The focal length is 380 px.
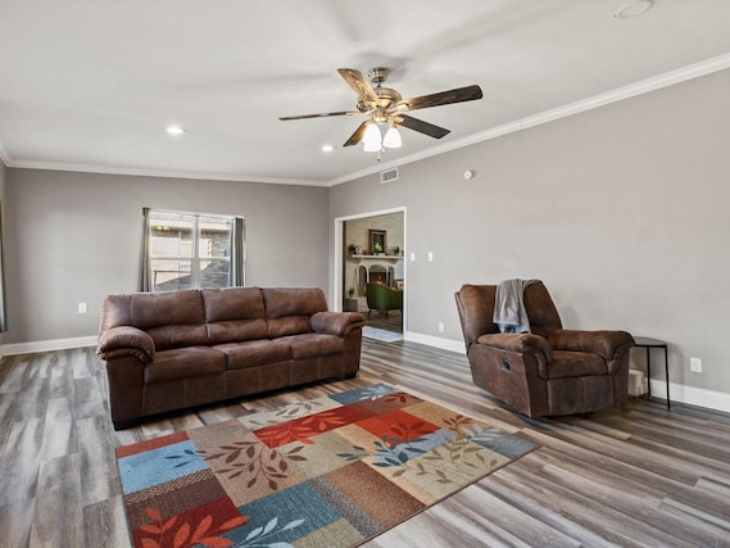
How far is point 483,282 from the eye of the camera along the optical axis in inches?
185

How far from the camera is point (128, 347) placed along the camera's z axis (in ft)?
8.79

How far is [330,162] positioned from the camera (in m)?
5.73

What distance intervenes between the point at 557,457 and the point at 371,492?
1187 mm

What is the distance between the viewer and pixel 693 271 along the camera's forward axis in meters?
3.19

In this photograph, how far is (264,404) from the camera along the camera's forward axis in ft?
10.5

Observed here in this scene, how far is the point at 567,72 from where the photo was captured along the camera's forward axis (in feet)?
10.3

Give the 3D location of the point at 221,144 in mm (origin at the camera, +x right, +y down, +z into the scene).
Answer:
(-1797, -1614, 4710)

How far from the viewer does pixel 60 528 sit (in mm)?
1643

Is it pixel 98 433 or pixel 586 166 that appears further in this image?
pixel 586 166

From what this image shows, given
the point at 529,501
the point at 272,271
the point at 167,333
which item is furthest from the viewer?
the point at 272,271

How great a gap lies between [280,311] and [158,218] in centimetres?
325

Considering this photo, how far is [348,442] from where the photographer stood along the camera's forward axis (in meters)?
2.51

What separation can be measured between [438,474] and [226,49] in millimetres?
3046

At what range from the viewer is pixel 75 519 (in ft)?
5.59

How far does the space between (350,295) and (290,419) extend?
6159 millimetres

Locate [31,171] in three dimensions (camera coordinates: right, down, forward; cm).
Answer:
(-459, -141, 510)

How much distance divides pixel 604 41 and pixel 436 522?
3.16m

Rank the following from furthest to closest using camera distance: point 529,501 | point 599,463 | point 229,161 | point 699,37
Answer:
1. point 229,161
2. point 699,37
3. point 599,463
4. point 529,501

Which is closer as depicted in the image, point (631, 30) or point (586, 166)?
point (631, 30)

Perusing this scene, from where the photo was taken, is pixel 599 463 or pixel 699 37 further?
pixel 699 37

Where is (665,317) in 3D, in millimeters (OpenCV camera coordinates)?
(2524, 367, 3328)

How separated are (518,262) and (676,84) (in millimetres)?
1997
